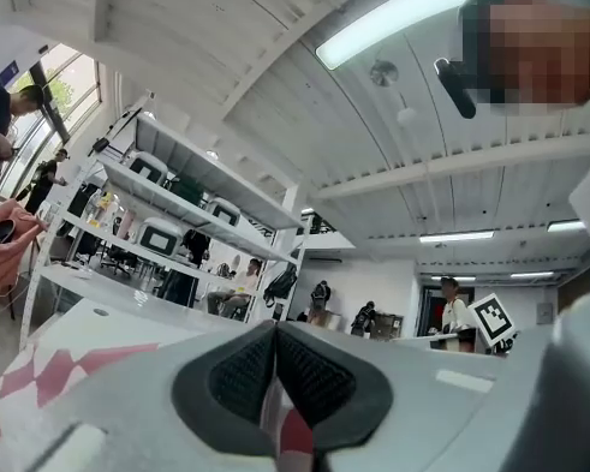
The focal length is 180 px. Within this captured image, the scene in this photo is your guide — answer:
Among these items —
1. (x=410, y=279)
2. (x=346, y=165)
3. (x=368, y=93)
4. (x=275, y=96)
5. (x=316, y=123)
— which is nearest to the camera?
(x=368, y=93)

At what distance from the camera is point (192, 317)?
4.437 feet

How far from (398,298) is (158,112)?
9426 millimetres

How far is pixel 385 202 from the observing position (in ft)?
9.623

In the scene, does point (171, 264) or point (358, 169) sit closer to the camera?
point (171, 264)

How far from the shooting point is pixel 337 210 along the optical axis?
347.5cm

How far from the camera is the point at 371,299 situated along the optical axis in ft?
15.842

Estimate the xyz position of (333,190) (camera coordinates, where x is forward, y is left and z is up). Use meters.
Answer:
(2.877, -0.628, 0.736)

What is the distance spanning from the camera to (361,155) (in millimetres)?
2207

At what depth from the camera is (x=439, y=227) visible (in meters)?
2.850

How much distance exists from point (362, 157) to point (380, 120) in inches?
23.79

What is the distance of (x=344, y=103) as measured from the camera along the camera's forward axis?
5.295 feet

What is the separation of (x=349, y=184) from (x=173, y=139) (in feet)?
7.761

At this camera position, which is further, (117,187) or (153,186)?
(117,187)

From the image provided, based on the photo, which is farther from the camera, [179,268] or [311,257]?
[311,257]

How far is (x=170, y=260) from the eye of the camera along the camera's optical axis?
1.096m

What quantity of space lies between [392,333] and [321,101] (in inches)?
200.76

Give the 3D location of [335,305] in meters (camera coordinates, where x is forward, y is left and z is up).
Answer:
(5.334, -1.268, -2.122)

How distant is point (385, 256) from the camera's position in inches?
199.77

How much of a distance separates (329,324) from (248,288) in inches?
163.66

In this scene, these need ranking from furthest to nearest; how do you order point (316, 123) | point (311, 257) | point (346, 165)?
point (311, 257), point (346, 165), point (316, 123)

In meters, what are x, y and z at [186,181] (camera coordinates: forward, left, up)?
(1.313, 0.892, 0.454)

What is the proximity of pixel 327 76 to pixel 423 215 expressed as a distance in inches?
107.60
